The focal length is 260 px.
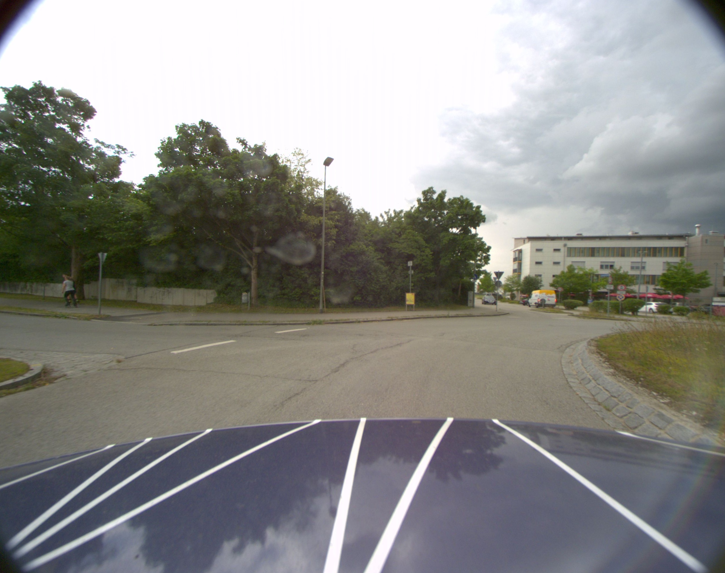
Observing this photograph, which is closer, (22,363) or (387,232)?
(22,363)

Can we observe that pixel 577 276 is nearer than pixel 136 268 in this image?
No

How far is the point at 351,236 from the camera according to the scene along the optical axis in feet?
63.1

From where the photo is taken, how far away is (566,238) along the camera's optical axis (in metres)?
56.4

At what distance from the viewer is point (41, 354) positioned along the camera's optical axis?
5.95 m

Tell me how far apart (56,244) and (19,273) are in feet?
36.5

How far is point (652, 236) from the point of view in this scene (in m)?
53.1

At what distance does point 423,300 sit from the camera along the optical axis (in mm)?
20568

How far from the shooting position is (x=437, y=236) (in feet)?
64.5

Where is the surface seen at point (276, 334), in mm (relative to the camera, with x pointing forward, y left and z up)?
(9000, 3000, -1683)

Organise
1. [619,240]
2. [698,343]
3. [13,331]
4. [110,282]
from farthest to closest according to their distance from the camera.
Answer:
1. [619,240]
2. [110,282]
3. [13,331]
4. [698,343]

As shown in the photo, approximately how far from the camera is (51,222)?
1709 cm

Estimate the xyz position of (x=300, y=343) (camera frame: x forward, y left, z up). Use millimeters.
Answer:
(7569, 1826, -1675)

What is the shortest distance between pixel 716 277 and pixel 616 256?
14931mm

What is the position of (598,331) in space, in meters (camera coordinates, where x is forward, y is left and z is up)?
(11.14, -10.33, -1.97)

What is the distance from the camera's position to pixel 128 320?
11.3 m

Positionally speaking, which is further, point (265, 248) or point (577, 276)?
point (577, 276)

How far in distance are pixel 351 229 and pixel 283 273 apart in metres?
5.77

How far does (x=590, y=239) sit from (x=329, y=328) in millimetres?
68621

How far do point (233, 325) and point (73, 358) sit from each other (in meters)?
4.91

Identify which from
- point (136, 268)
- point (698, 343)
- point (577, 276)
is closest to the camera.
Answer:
point (698, 343)

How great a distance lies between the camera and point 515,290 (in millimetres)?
58528

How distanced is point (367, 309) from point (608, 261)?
2478 inches
